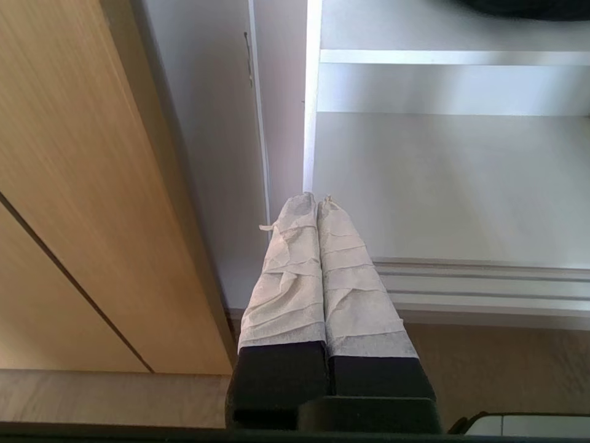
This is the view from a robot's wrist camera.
i need the depth for the surface at (318, 19)
[A] 33 cm
[B] 17 cm
A
What's the depth of the light wooden panel at (3, 185) in this frame?
[A] 15 cm
[B] 22 cm
[C] 33 cm
C
Range to the surface at (254, 183)?
[A] 24 cm
[B] 48 cm
B
The surface at (502, 108) and the surface at (233, 192): which of them is farther from the lens?
[A] the surface at (233, 192)
[B] the surface at (502, 108)
B
What's the distance from my viewpoint to the surface at (443, 53)?
[A] 47 cm
[B] 99 cm
A
Checking: how far is the surface at (314, 30) from my camera right now?
[A] 34 cm
[B] 19 cm
A
depth from camera for the surface at (251, 143)
[A] 13 cm
[B] 29 cm
[C] 43 cm
[D] 20 cm
C
